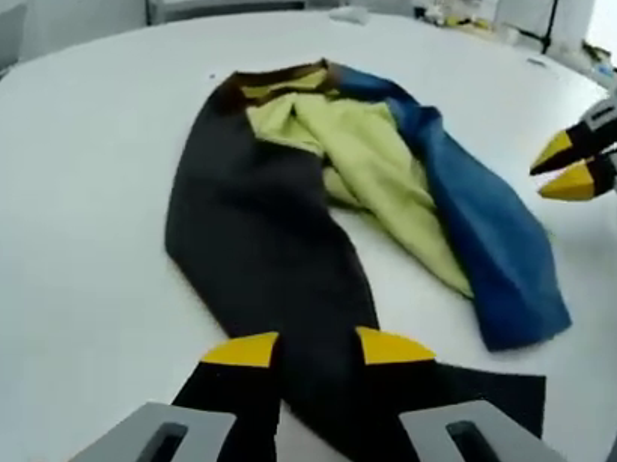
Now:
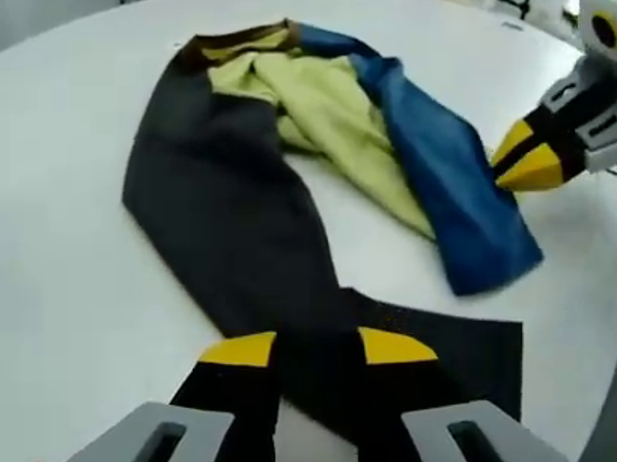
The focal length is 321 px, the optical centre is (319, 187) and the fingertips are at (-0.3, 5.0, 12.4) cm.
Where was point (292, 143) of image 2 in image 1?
[337, 197]
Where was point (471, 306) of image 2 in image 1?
[502, 362]
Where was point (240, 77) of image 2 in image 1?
[281, 122]
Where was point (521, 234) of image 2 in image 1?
[554, 296]
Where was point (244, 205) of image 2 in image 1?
[290, 260]
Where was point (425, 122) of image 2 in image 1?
[466, 179]
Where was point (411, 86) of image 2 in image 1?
[452, 141]
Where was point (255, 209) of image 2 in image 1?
[301, 266]
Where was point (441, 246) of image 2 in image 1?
[478, 304]
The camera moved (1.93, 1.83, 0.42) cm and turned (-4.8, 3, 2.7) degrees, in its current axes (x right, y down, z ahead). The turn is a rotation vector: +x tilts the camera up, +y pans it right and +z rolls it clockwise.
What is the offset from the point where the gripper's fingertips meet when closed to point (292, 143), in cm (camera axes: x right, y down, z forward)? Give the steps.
In image 1: (337, 197)
Lens distortion: small
With the camera's turn undone = (337, 197) rotated by (4.8, -3, -2.7) degrees = (320, 170)
Parallax in x = 320 - 292 = 28 px
Pixels from centre = 320 - 319 = 1 px
Depth = (focal length * move right - pixels from centre * move ahead) / parallax = (321 * 1.93 - 1 * 0.42) / 28 = (619.53 - 0.42) / 28 = 619.11 / 28 = 22.1 cm
Right of the camera = (x - centre x) * depth / focal length = (292 - 319) * 22.1 / 321 = -1.9 cm
Down from the camera = (y - centre y) * depth / focal length = (143 - 187) * 22.1 / 321 = -3.0 cm
From the fingertips = (right, down, depth) - fingertips = (-1.9, -3.0, 22.1) - (-0.3, 5.0, 12.4) = (-1.6, -8.0, 9.7) cm
Would the fingertips close on that exact spot? no
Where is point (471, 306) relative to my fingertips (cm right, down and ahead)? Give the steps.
In image 1: (502, 362)
Lens distortion: too large to triangulate
Estimated depth ≈ 15.4 cm
Right of the camera ≈ 8.4 cm
Down from the camera ≈ 6.6 cm
From the fingertips = (right, down, depth) - fingertips = (8.4, 6.6, 15.4) - (-0.3, 5.0, 12.4) = (8.7, 1.6, 3.0) cm
Would the fingertips close on that exact spot? no
